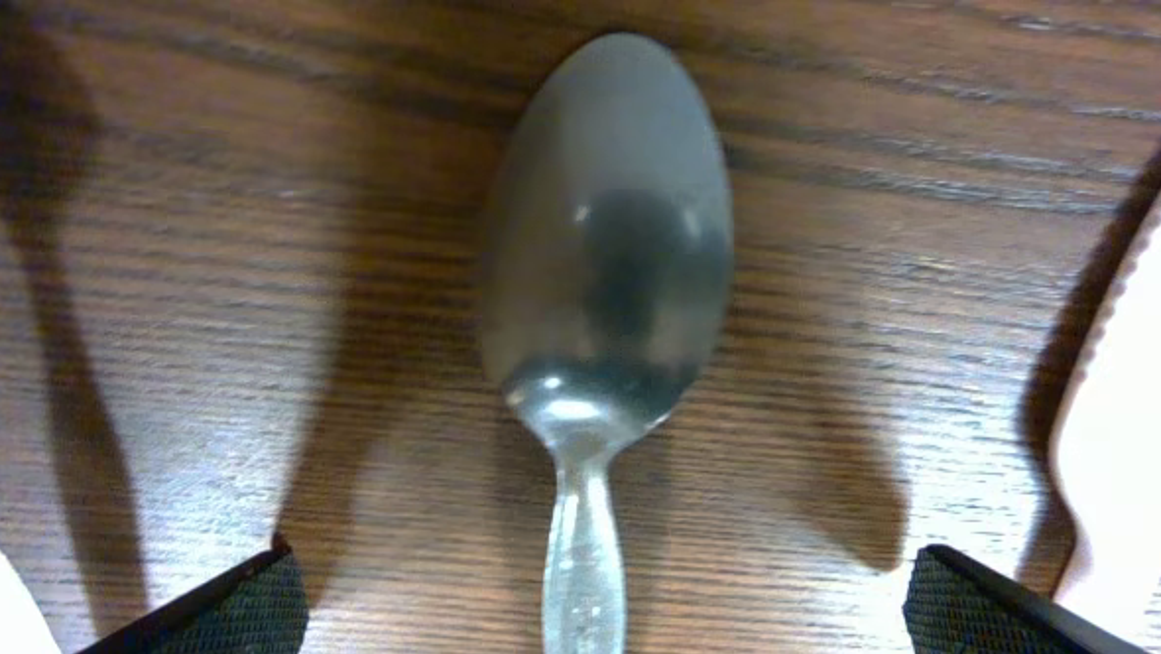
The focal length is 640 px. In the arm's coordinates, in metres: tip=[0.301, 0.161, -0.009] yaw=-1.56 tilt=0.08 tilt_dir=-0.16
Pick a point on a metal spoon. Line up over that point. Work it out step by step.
Metal spoon: pixel (605, 288)
Going straight down, the gripper lands at: (603, 582)
Error right in the image ≈ 0.001 m
Error up in the image ≈ 0.048 m
Image right, in the arm's axes = (cos(yaw), sin(yaw)) = (cos(-1.56), sin(-1.56)) = (0.011, -1.000)
Image up, in the arm's axes = (-sin(yaw), cos(yaw)) = (1.000, 0.011)
Move = error right × image right + error up × image up = 0.001 × (0.011, -1.000) + 0.048 × (1.000, 0.011) = (0.048, 0.000) m
New position = tip + move = (0.301, 0.161) + (0.048, 0.000) = (0.349, 0.161) m
Length of the move = √(0.048² + 0.000²) = 0.048 m
Lined up to begin with (within 0.02 m)? 0.048 ≥ 0.02, so no
